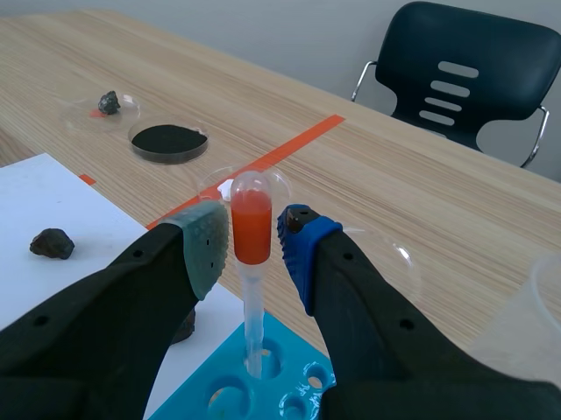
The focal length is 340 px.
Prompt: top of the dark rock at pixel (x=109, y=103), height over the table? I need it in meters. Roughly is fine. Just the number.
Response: 0.02

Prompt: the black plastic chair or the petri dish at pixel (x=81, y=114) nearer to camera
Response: petri dish

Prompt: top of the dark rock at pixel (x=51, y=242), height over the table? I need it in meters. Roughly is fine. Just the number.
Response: 0.02

